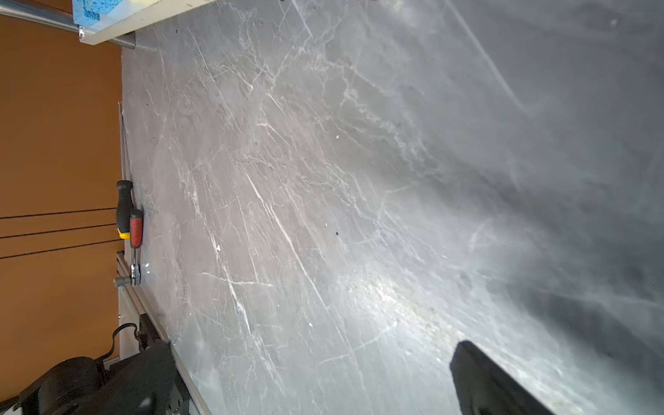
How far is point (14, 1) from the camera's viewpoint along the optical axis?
31.0cm

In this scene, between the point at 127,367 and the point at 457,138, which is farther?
the point at 457,138

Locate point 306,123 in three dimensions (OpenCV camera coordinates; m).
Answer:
(-0.017, -0.053, 0.182)

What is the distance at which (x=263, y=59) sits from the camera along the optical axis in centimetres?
20.5

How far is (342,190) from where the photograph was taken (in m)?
0.167

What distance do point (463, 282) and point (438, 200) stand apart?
0.117ft

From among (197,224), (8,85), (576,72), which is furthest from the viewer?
(8,85)

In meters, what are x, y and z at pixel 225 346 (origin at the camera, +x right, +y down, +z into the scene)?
(-0.112, 0.136, 0.288)

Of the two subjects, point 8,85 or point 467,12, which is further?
point 8,85

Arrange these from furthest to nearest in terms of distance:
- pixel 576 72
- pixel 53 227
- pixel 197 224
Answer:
pixel 53 227, pixel 197 224, pixel 576 72

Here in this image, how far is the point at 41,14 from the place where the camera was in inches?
12.97

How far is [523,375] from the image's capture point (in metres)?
0.117

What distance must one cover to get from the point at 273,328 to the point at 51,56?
1.968 ft

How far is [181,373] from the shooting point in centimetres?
37.9

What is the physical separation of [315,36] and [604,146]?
0.149 meters

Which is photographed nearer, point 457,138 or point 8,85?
point 457,138

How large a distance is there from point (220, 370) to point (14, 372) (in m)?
0.610

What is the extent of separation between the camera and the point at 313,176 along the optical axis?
0.182 m

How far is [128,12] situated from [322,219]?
227 mm

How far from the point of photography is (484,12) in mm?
112

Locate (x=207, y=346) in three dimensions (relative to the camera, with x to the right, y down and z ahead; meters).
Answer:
(-0.145, 0.151, 0.318)

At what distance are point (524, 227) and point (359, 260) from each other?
82mm

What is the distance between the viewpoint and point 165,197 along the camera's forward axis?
1.226 feet
